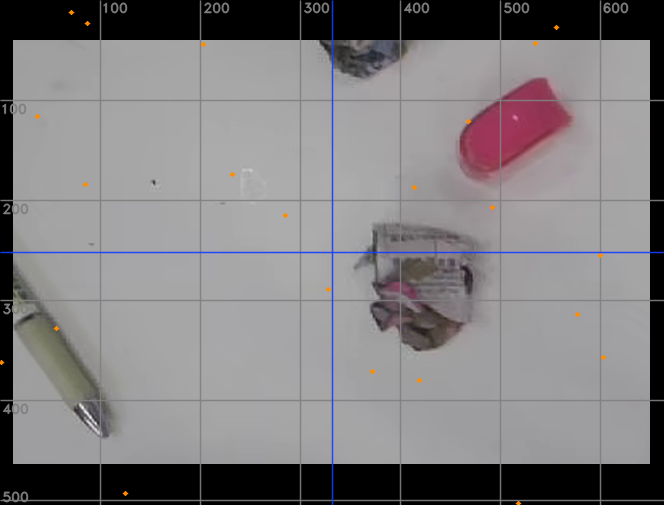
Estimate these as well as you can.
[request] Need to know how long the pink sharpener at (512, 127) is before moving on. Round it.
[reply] Around 4 cm long.
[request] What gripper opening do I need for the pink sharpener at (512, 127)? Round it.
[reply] About 2 cm, judging by the image.
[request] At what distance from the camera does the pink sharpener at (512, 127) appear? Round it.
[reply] The camera is 26 cm from the pink sharpener at (512, 127).
